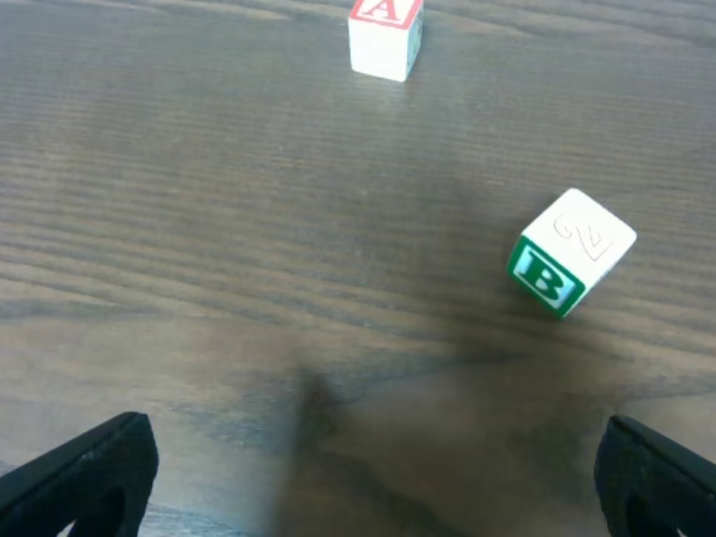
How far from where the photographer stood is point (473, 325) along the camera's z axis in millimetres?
189

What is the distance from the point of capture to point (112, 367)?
187mm

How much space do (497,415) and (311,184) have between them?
0.126 meters

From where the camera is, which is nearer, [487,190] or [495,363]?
[495,363]

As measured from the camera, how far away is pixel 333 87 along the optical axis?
0.249m

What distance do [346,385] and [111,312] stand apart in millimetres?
100

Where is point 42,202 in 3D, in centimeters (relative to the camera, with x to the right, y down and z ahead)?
(-14.4, -3.0, 22.3)

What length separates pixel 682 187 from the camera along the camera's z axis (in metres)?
0.214

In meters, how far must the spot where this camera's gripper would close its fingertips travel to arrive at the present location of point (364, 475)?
0.080

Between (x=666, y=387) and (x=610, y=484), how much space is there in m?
0.109

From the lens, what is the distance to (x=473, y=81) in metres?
0.248

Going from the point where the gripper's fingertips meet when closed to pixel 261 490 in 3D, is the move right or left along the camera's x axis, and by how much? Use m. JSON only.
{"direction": "left", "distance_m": 0.035}

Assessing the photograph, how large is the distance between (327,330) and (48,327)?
0.112 m

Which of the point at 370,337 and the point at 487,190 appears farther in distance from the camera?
the point at 487,190

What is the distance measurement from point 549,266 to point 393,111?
11.5 cm

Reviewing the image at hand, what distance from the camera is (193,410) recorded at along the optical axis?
0.585 ft

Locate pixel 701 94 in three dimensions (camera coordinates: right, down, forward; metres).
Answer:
(0.174, -0.088, 0.238)

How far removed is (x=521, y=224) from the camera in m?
0.208

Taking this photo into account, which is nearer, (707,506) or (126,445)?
(707,506)

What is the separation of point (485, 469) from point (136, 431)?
0.120m

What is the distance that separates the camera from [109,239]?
21.3 centimetres

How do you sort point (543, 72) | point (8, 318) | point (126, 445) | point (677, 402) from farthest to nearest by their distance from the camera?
point (543, 72)
point (8, 318)
point (677, 402)
point (126, 445)

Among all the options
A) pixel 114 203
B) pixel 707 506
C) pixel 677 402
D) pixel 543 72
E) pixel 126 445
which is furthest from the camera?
pixel 543 72

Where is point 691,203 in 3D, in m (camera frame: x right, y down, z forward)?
(0.148, -0.029, 0.209)

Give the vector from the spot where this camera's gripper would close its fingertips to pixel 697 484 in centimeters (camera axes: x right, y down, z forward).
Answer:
(4.6, -0.4, -3.0)

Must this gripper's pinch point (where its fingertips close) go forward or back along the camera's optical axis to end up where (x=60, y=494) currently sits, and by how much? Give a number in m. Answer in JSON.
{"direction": "back", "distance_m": 0.026}

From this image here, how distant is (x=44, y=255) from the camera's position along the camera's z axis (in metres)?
0.210
